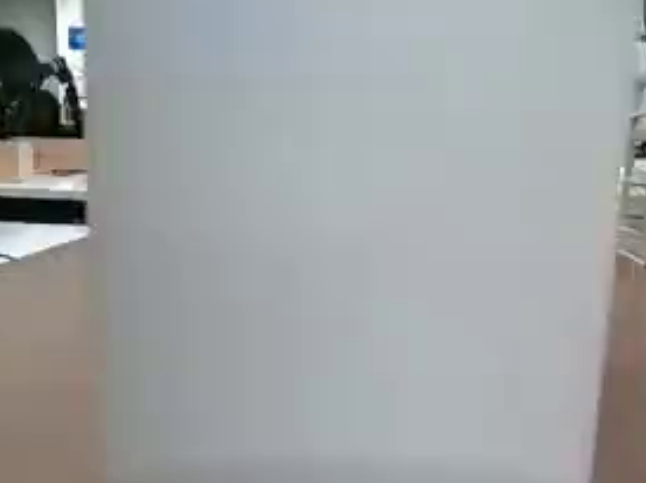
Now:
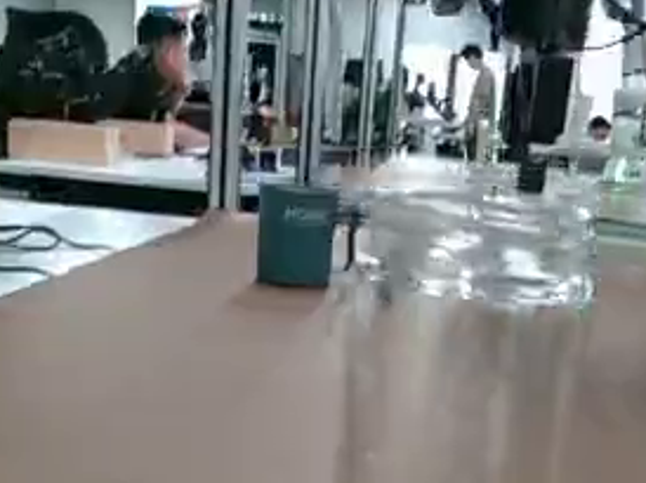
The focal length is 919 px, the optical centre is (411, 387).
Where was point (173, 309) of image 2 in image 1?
[64, 313]
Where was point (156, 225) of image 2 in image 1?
[66, 233]
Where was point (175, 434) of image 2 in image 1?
[36, 450]
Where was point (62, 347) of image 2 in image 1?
out of view
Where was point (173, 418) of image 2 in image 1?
[37, 431]
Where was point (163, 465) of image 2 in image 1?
out of view
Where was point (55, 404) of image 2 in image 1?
out of view
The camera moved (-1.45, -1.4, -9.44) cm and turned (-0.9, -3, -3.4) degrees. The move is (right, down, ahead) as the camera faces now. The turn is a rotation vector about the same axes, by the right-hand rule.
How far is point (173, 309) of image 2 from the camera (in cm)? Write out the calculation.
Same point in image 1: (64, 313)
Lens distortion: small
With the camera's turn undone = (64, 313) rotated by (0.9, 3, 3.4) degrees = (123, 281)
Parallax in x = 123 − 173 = -50 px
Pixels from centre = 123 − 411 = -288 px
Depth = (focal length × move right − pixels from centre × move ahead) ÷ parallax = (919 × (-1.45) − (-288) × (-9.44)) ÷ (-50) = (-1332.55 − 2718.72) ÷ (-50) = -4051.27 ÷ (-50) = 81.0 cm
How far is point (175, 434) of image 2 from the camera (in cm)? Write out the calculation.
Same point in image 1: (36, 450)
Lens distortion: small
With the camera's turn undone = (36, 450) rotated by (0.9, 3, 3.4) degrees = (89, 414)
Parallax in x = 89 − 175 = -86 px
Pixels from centre = 89 − 411 = -322 px
Depth = (focal length × move right − pixels from centre × move ahead) ÷ parallax = (919 × (-1.45) − (-322) × (-9.44)) ÷ (-86) = (-1332.55 − 3039.68) ÷ (-86) = -4372.23 ÷ (-86) = 50.8 cm
